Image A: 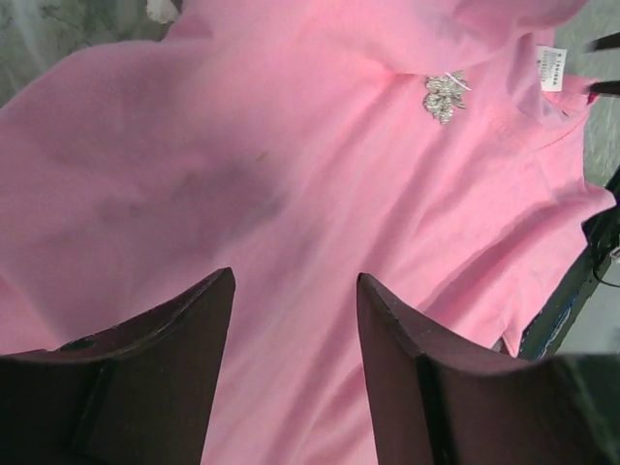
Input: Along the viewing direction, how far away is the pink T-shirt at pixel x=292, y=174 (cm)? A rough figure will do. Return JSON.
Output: {"result_cm": 18}
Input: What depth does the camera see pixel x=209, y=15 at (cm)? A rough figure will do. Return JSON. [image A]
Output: {"result_cm": 14}
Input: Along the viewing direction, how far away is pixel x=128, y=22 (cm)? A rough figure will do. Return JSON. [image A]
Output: {"result_cm": 13}
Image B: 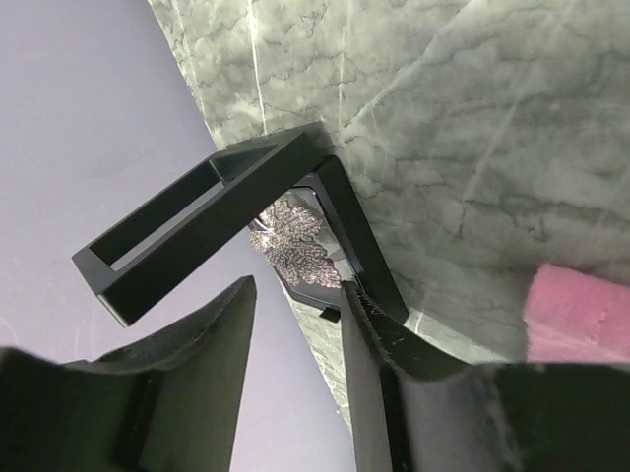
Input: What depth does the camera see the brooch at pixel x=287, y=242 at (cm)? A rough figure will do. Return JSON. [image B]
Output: {"result_cm": 15}
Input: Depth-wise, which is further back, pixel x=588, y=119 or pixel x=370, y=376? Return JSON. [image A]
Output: {"result": "pixel x=588, y=119"}
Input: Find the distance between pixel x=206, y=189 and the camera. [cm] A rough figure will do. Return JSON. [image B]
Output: {"result_cm": 16}
